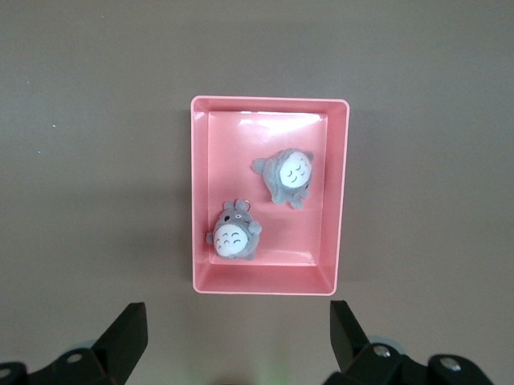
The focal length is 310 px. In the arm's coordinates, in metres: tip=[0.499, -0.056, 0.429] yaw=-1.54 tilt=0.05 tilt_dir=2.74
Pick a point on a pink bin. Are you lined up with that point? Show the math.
Pink bin: at (236, 131)
Going straight down, the gripper lands at: (255, 189)
Error right in the image ≈ -0.034 m
Error up in the image ≈ 0.107 m
Image right, in the arm's axes = (cos(yaw), sin(yaw)) = (cos(-1.54), sin(-1.54)) = (0.031, -1.000)
Image up, in the arm's axes = (-sin(yaw), cos(yaw)) = (1.000, 0.031)
Move = error right × image right + error up × image up = -0.034 × (0.031, -1.000) + 0.107 × (1.000, 0.031) = (0.106, 0.037) m
Target = tip + move = (0.499, -0.056) + (0.106, 0.037) = (0.605, -0.019) m
Distance to move = √(0.106² + 0.037²) = 0.112 m
Lined up (within 0.02 m)? 0.112 ≥ 0.02, so no
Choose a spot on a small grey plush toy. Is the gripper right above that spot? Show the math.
Small grey plush toy: at (286, 172)
Going straight down, the gripper lands at: (255, 189)
Error right in the image ≈ 0.052 m
Error up in the image ≈ 0.038 m
Image right, in the arm's axes = (cos(yaw), sin(yaw)) = (cos(-1.54), sin(-1.54)) = (0.031, -1.000)
Image up, in the arm's axes = (-sin(yaw), cos(yaw)) = (1.000, 0.031)
Move = error right × image right + error up × image up = 0.052 × (0.031, -1.000) + 0.038 × (1.000, 0.031) = (0.040, -0.051) m
Target = tip + move = (0.499, -0.056) + (0.040, -0.051) = (0.539, -0.107) m
Distance to move = √(0.040² + (-0.051)²) = 0.065 m
Lined up (within 0.02 m)? 0.065 ≥ 0.02, so no
